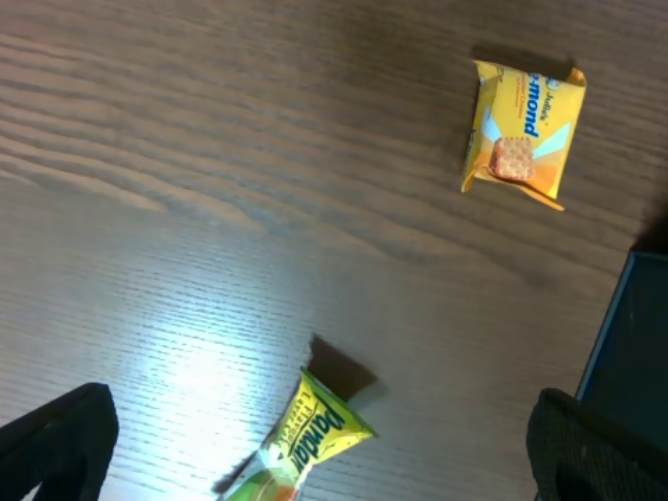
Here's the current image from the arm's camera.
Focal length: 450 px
[INFO] the green-and-yellow long wrapper at (309, 444) ahead of fingertips along the tool axis (inches): 4.2
[INFO] gap fingertips the small yellow square foil packet at (525, 128) (inches): 8.0
[INFO] the green-and-yellow long wrapper at (309, 444) lateral offset from the fingertips (inches): left: 0.2
[INFO] the green-and-yellow long wrapper at (309, 444) vertical offset from gripper line, gripper frame (inches): down: 5.2
